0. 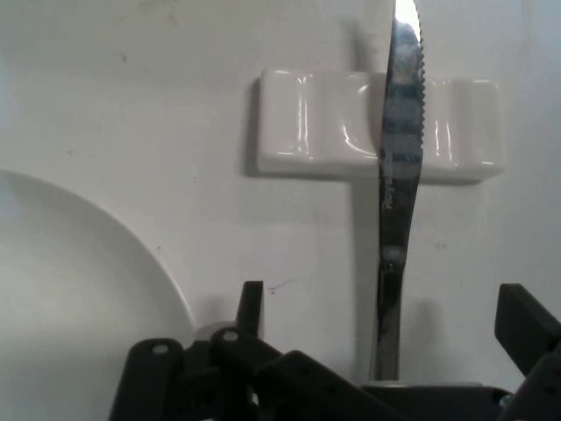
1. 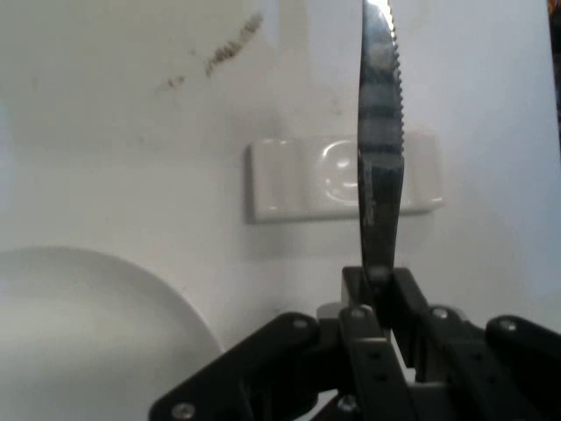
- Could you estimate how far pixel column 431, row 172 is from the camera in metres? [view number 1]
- It's about 0.276 meters away.
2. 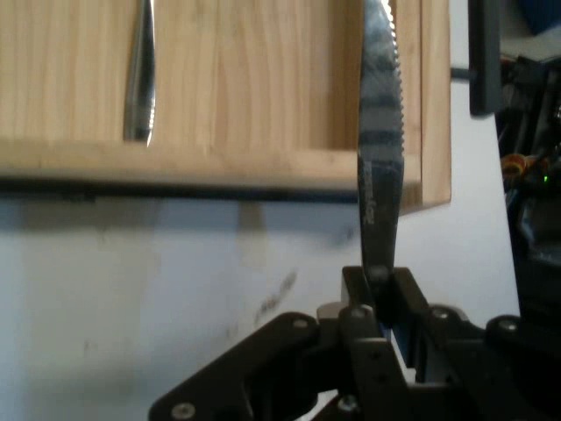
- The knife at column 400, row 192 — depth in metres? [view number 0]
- Maybe 0.208 meters.
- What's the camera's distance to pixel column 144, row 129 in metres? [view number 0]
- Around 0.217 meters.
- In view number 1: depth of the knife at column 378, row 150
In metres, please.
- Its depth is about 0.172 meters.
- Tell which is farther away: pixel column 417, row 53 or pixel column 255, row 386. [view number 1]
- The more distant is pixel column 417, row 53.
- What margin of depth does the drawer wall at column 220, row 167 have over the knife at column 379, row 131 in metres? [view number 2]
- It's 0.108 meters farther away.
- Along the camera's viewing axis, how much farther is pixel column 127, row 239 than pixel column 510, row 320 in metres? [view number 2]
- Roughly 0.232 meters.
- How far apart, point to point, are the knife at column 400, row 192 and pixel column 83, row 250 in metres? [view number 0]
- Around 0.123 meters.
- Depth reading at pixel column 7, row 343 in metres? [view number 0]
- Around 0.202 meters.
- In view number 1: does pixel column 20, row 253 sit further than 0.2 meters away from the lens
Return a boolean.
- true
